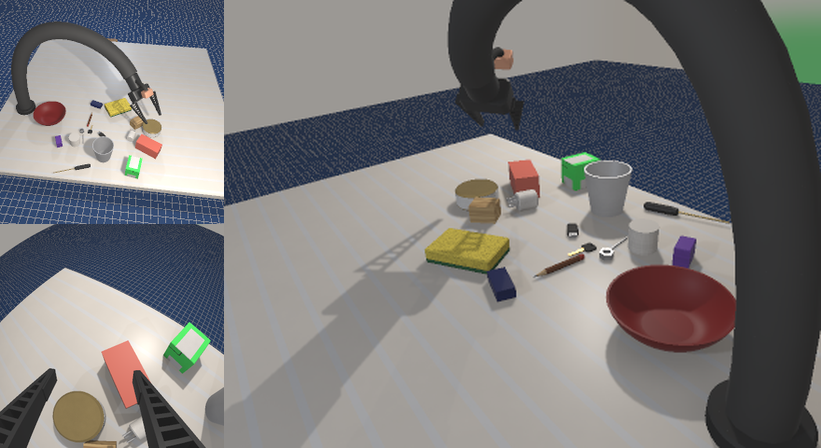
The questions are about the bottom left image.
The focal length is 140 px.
Measured in 3D, the distance from the block at column 123, row 370 to the plug at column 136, row 429 is 9.2 cm.
From the viewpoint of this photo, the block at column 123, row 370 is 21.2 cm away.
Measured point to point, the can at column 79, row 416 and the box at column 186, row 347 are 20.0 cm apart.
The surface at column 140, row 309 is at a depth of 32.9 cm.
